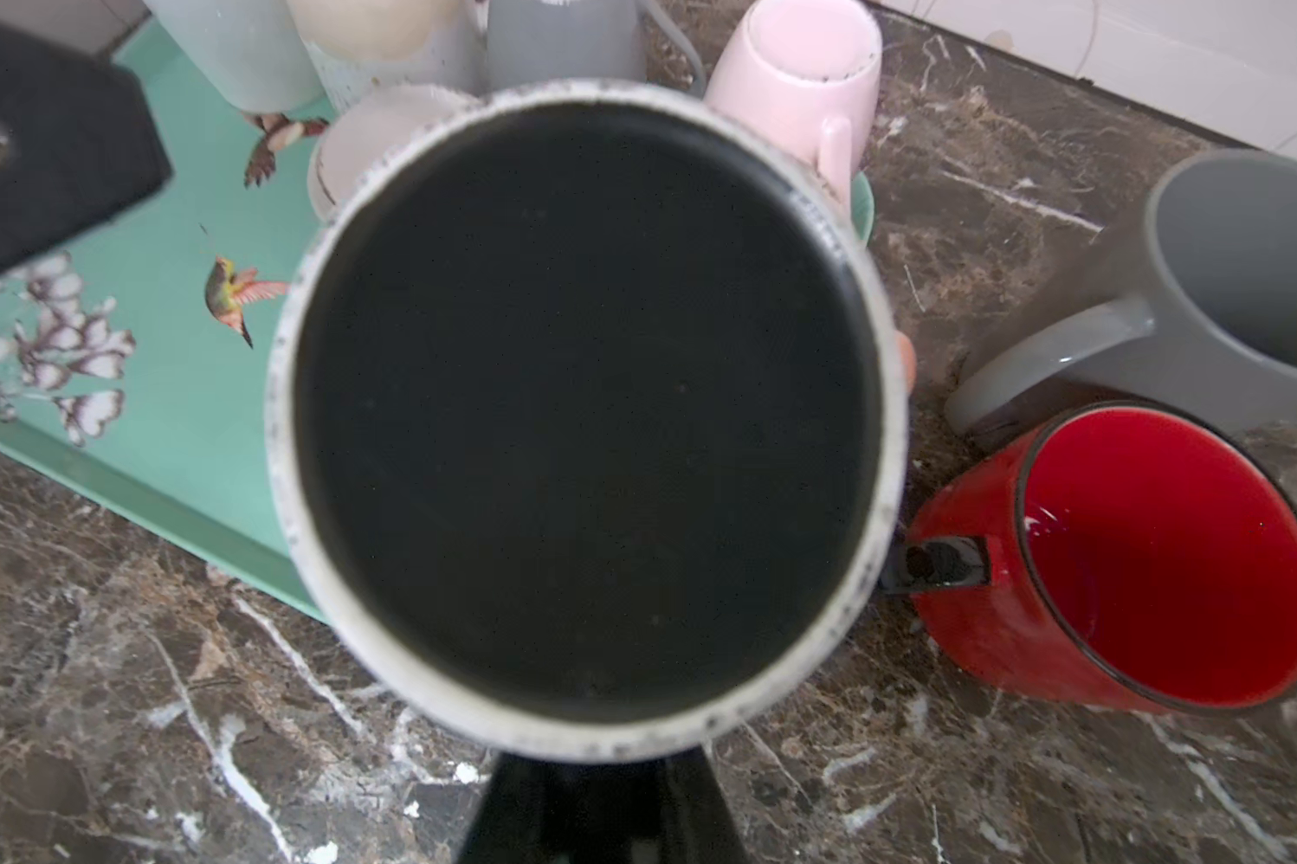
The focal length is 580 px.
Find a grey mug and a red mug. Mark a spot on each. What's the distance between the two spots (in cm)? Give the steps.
Grey mug: pixel (1247, 299), depth ≈ 21.2 cm
Red mug: pixel (1126, 551), depth ≈ 22.8 cm
Offset in the image plane ≈ 9.5 cm
Depth offset = 22.8 − 21.2 = 1.6 cm
Distance = √(offset in the image plane² + depth offset²) = √(9.5² + 1.6²) = 9.6 cm
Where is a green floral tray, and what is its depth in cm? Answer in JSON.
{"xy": [80, 360], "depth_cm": 29.4}
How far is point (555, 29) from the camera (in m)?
0.240
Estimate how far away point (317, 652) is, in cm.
24.7
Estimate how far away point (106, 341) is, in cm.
29.7
